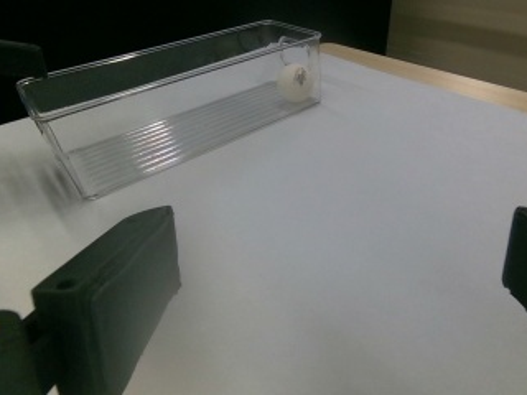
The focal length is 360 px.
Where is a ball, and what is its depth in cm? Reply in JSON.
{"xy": [293, 81], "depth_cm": 35.8}
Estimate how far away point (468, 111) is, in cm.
35.7
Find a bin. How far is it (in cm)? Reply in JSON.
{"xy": [165, 99], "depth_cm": 28.1}
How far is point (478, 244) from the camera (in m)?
0.220
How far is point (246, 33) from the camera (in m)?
0.402
